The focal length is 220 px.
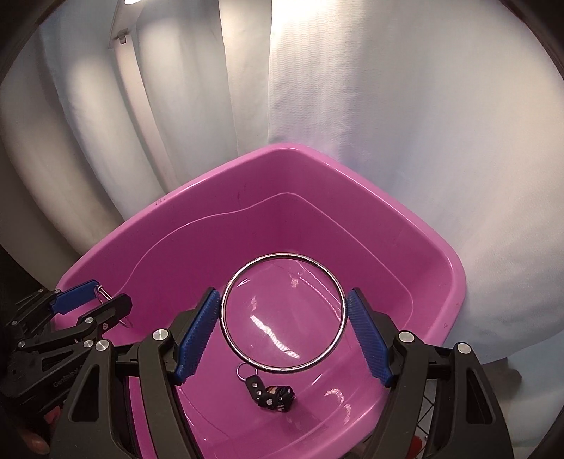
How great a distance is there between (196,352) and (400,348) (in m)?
0.08

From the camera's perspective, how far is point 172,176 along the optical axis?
350 mm

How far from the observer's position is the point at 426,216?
0.21 meters

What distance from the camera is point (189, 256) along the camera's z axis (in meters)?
0.26

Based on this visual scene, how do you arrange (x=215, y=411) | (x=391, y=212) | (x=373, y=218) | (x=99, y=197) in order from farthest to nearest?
(x=99, y=197)
(x=215, y=411)
(x=373, y=218)
(x=391, y=212)

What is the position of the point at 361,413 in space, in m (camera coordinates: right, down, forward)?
(0.043, 0.094, 0.084)

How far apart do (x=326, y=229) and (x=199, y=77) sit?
31.6 cm

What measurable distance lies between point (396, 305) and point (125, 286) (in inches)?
12.50

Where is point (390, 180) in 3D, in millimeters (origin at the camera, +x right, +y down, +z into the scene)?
(121, -68, 218)

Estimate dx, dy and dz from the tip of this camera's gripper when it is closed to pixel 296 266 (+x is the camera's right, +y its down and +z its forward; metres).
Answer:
(0.021, 0.005, 0.220)

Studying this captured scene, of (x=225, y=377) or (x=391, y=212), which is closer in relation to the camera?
(x=391, y=212)

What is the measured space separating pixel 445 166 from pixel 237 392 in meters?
0.36

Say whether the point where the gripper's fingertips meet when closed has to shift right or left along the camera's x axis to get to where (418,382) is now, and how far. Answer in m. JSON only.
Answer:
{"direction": "right", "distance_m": 0.041}

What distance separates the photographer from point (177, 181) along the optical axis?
0.36 m

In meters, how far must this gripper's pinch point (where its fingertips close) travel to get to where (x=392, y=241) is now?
0.12

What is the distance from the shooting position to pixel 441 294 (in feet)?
0.42

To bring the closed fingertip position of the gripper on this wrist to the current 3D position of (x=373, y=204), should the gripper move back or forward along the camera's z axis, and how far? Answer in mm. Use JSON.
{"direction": "forward", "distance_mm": 56}

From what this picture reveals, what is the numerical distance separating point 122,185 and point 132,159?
0.05m

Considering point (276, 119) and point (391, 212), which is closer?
point (391, 212)

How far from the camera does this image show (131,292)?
220 mm

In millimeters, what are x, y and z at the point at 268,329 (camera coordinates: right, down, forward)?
(-21, 128, 293)

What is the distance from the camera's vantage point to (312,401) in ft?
0.75

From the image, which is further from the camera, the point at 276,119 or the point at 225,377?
the point at 225,377

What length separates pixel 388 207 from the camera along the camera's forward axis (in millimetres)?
173

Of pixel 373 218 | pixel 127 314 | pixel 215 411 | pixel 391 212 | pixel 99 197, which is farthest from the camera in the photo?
pixel 99 197

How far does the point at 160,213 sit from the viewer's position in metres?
0.20

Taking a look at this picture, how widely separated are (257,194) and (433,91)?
229 millimetres
